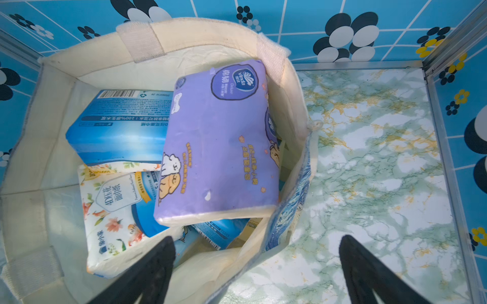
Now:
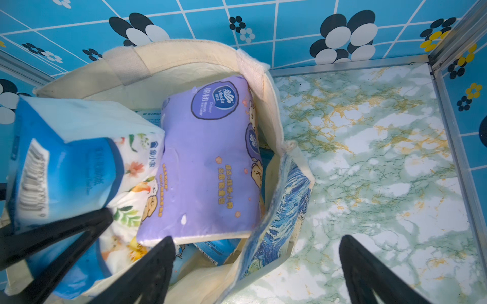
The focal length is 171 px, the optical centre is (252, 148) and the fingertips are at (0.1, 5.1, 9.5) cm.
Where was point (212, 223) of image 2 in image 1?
[239, 198]
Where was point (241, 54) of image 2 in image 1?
[262, 37]
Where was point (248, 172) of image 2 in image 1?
[268, 153]
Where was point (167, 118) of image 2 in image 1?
[184, 97]
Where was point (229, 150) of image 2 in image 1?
[250, 131]
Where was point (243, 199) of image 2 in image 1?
[266, 176]
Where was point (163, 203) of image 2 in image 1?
[186, 180]
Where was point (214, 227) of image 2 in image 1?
[241, 202]
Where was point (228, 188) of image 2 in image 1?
[252, 165]
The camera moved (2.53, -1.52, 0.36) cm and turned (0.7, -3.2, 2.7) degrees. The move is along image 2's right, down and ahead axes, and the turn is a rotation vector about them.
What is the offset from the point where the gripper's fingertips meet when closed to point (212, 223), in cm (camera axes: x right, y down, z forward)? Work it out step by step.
Match in image 1: (239, 198)
Lens distortion: small
With the camera's turn undone = (239, 198) rotated by (-0.7, 3.2, -2.7) degrees = (251, 200)
Disparity in x = 251 - 212 = 39 px
Pixels from centre = 251 - 252 = -1 px
Depth = (focal length × move right - pixels from centre × move ahead) / disparity = (171 × 2.53 - (-1) × 0.36) / 39 = (432.63 - (-0.36)) / 39 = 432.99 / 39 = 11.1 cm
Right of the camera ≈ -2.6 cm
Down from the camera ≈ 4.6 cm
From the fingertips = (right, down, depth) - fingertips = (-2.6, 4.6, 11.1) - (0.1, 5.1, 9.5) = (-2.7, -0.5, 1.6) cm
Between the fingers? no
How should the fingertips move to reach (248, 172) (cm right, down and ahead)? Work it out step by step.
Match in image 1: (268, 153)
Lens distortion: small
With the camera's turn undone = (268, 153) rotated by (-0.7, 3.2, -2.7) degrees = (278, 154)
Disparity in x = 278 - 248 = 30 px
Pixels from centre = 278 - 252 = 26 px
Depth = (focal length × move right - pixels from centre × move ahead) / disparity = (171 × 2.53 - 26 × 0.36) / 30 = (432.63 - 9.36) / 30 = 423.27 / 30 = 14.1 cm
Right of the camera ≈ -0.4 cm
Down from the camera ≈ 1.8 cm
From the fingertips = (right, down, depth) - fingertips = (-0.4, 1.8, 14.1) - (0.1, 5.1, 9.5) = (-0.5, -3.3, 4.6) cm
Between the fingers? no
